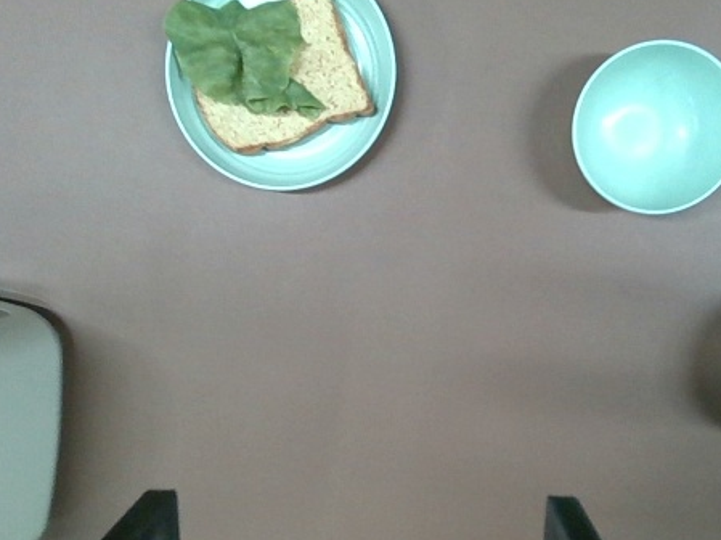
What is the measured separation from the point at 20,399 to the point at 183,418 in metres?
0.14

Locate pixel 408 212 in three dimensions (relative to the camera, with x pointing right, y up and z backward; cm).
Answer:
(4.4, 5.1, -56.2)

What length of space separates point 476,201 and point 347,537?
346 millimetres

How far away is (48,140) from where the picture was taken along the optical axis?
595 mm

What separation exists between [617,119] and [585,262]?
126mm

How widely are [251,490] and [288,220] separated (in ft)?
0.87

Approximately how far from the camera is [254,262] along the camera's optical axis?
0.58 meters

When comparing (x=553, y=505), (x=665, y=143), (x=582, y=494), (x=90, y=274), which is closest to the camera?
(x=553, y=505)

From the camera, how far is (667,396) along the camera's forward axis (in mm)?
549

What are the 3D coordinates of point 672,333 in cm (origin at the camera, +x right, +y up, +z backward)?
(28.3, -5.7, -54.4)

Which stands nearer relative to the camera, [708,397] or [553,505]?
[553,505]

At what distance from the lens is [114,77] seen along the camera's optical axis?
0.58m

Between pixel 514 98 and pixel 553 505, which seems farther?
pixel 514 98

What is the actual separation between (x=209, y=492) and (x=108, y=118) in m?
0.37

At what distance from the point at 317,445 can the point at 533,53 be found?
408 millimetres

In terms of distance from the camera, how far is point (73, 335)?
0.61 m

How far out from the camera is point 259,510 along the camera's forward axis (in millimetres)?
608

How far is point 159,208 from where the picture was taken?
0.59 m

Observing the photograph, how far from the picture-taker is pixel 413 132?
0.55 m

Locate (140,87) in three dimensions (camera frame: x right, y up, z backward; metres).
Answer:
(-0.197, 0.164, -0.580)

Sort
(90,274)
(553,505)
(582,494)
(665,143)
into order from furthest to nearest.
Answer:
(90,274) → (582,494) → (665,143) → (553,505)

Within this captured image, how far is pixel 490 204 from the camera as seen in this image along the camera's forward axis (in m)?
0.55

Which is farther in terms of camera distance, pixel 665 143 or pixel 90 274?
pixel 90 274
